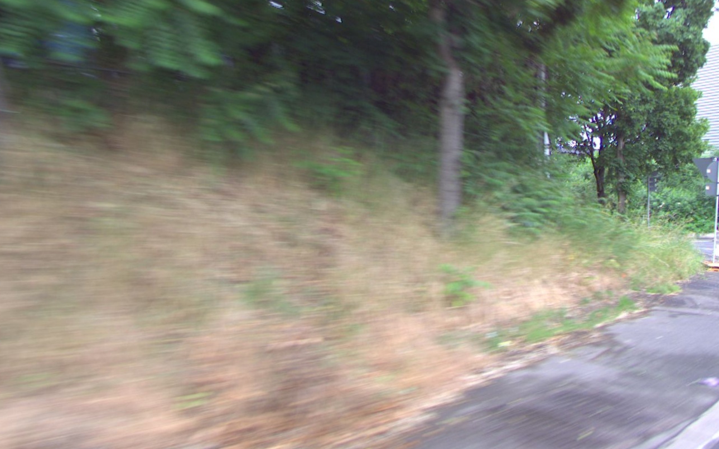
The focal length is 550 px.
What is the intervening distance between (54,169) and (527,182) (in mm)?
6915

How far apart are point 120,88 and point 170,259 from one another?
2.49 metres

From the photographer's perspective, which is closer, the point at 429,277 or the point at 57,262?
the point at 57,262

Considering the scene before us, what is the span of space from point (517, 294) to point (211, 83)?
4.66 m

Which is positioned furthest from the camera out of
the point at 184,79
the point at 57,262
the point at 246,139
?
the point at 184,79

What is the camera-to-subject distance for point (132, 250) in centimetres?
431

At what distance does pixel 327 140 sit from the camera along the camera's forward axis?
8041 mm

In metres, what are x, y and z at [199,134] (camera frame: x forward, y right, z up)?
(6.23, -1.79, 0.98)

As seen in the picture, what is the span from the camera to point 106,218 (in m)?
4.60

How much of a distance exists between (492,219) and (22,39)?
18.4 feet

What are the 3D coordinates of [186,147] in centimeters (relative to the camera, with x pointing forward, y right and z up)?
(612, -191, 82)

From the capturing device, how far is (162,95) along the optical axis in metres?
6.64

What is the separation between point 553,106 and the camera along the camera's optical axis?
11.5 meters

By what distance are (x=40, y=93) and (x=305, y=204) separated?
295 centimetres

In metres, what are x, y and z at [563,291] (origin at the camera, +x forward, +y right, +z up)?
(8.01, 2.96, -0.93)

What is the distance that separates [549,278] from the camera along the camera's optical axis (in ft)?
26.3

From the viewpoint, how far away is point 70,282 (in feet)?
12.2

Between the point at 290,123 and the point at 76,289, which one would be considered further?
the point at 290,123

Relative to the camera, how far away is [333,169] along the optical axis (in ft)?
23.0

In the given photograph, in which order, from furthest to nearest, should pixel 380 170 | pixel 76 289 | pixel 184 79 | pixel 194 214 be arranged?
1. pixel 380 170
2. pixel 184 79
3. pixel 194 214
4. pixel 76 289

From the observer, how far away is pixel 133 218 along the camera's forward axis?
15.5 ft

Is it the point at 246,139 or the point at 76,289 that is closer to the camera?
the point at 76,289

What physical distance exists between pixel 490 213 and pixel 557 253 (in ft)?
3.60
